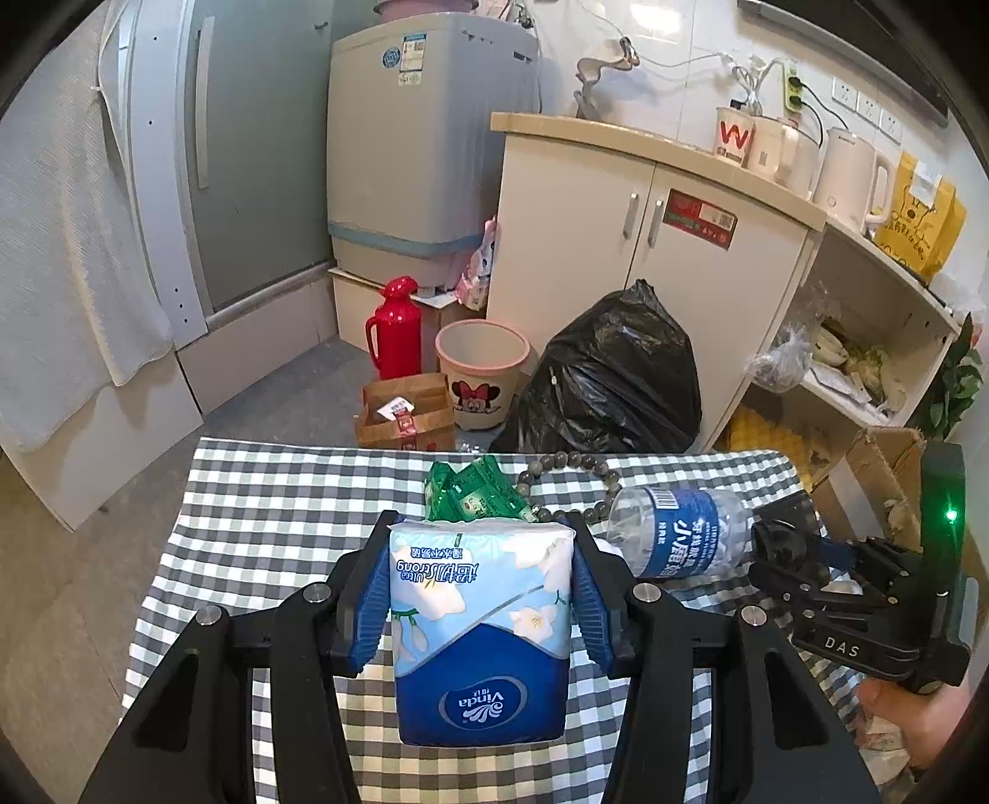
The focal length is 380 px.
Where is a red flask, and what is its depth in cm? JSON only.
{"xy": [396, 319], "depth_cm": 88.5}
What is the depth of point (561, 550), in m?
0.096
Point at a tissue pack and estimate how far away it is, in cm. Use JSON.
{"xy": [479, 593], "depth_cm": 9.2}
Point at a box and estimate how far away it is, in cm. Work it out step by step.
Position in the image: (427, 431)
Endpoints: (361, 412), (452, 412)
Apparent span = 452 − 361 = 91 px
Actual span ≈ 17.7 cm
Distance = focal length × actual span ÷ apparent span = 380 × 17.7 ÷ 91 = 73.9 cm
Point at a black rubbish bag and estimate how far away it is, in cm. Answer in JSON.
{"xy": [612, 383], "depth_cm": 73.8}
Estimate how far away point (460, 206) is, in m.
0.836
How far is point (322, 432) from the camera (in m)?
0.983
